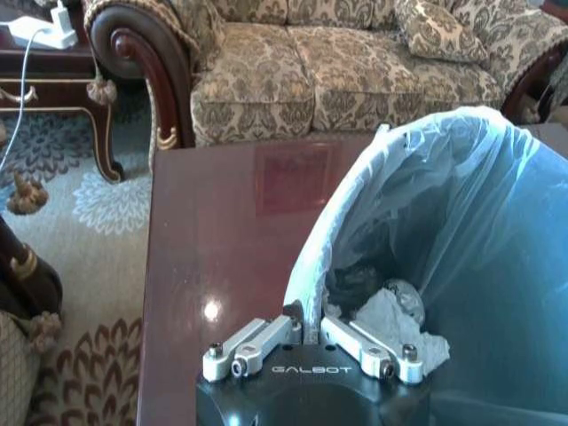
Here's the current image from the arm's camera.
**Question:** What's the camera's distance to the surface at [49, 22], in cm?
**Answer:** 113.1

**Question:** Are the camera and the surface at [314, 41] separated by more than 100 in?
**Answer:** nope

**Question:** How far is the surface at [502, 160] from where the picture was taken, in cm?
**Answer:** 24.4

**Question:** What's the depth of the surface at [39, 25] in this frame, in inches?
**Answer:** 40.6

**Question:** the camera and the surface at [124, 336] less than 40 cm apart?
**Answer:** nope

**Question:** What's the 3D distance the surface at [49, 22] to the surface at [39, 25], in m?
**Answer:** 0.125

